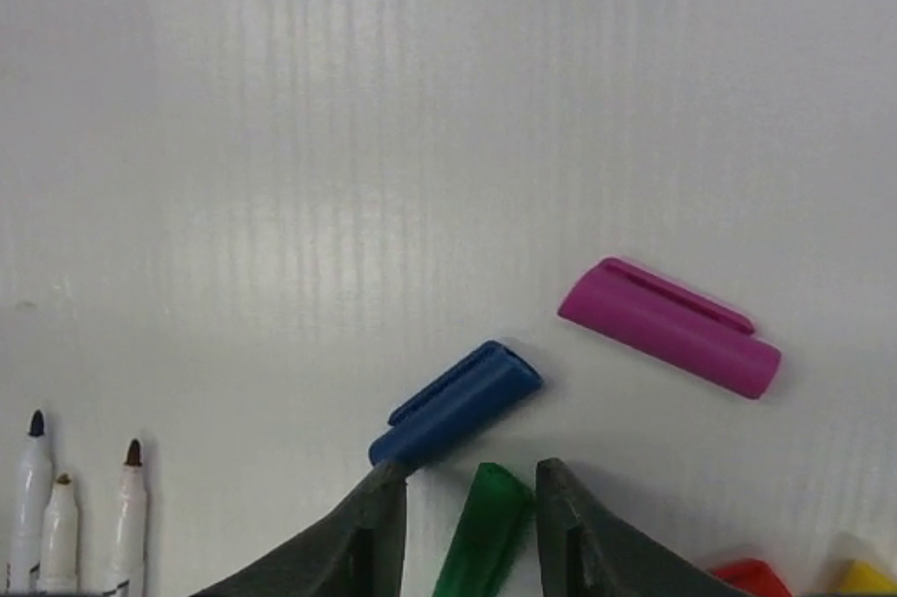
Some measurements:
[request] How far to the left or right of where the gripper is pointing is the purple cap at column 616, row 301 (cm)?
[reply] Right 2.8 cm.
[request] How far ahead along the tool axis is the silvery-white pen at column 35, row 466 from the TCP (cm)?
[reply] Around 2.0 cm.
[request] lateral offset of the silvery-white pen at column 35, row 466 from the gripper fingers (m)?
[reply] Left 0.118 m.
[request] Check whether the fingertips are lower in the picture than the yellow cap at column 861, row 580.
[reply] No.
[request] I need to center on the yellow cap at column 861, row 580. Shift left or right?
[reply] Right.
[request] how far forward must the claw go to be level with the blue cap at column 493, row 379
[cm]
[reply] Around 1.1 cm.
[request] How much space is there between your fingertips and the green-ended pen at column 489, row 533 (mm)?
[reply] Around 13 mm.
